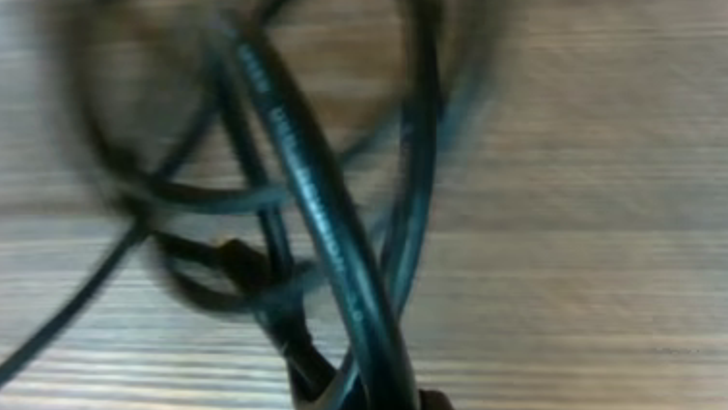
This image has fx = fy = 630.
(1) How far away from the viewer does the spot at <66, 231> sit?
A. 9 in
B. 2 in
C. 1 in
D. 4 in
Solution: A.
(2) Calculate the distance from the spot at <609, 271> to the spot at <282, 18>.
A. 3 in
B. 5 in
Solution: B.
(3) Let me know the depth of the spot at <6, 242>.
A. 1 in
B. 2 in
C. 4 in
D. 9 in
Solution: D.
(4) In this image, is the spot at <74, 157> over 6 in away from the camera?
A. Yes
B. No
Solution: A.
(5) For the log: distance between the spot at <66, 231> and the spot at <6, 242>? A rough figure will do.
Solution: 1 in.
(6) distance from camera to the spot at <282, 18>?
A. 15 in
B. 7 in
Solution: B.
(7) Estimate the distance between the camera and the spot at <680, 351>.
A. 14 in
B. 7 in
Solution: B.
